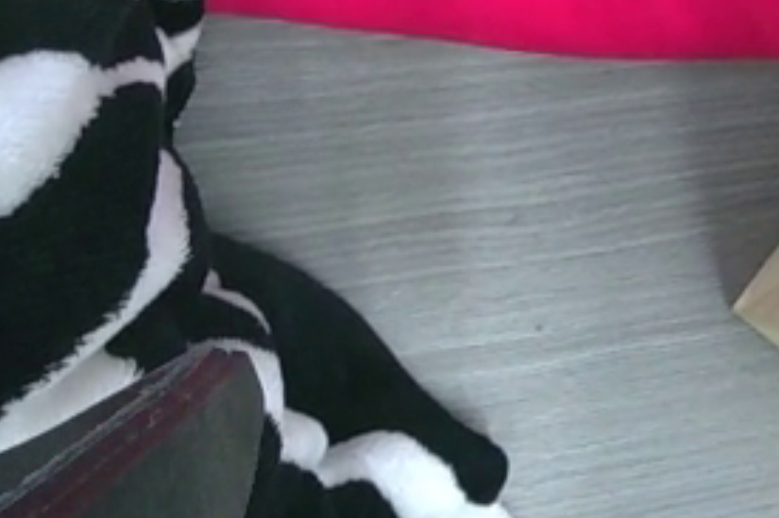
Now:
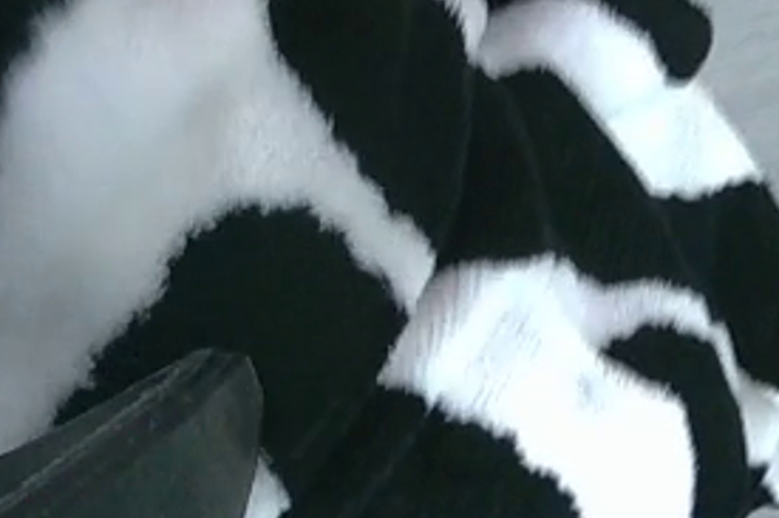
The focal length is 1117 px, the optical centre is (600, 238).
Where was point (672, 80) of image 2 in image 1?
[473, 502]
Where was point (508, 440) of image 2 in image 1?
out of view
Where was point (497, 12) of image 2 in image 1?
[338, 443]
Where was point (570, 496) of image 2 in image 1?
out of view
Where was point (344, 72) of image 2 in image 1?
hidden
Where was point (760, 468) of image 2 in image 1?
out of view
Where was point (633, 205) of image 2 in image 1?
out of view
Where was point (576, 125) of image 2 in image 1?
out of view
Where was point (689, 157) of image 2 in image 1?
out of view
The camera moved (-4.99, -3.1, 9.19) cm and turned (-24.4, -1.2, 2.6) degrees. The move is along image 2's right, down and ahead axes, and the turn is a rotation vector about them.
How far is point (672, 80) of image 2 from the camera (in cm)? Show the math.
In image 1: (473, 502)
Lens distortion: small
Corrected for the turn = (473, 502) rotated by (24.4, 1.2, -2.6) degrees = (499, 24)
Disparity in x = 499 - 672 = -173 px
Pixels from centre = 499 - 600 = -101 px
Depth = (focal length * move right - pixels from centre * move ahead) / disparity = (1117 * (-4.99) - (-101) * 9.19) / (-173) = (-5573.83 - (-928.19)) / (-173) = -4645.64 / (-173) = 26.9 cm
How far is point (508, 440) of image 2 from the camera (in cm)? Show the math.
In image 1: out of view, so can't triangulate
Depth by eye ≈ 19.1 cm
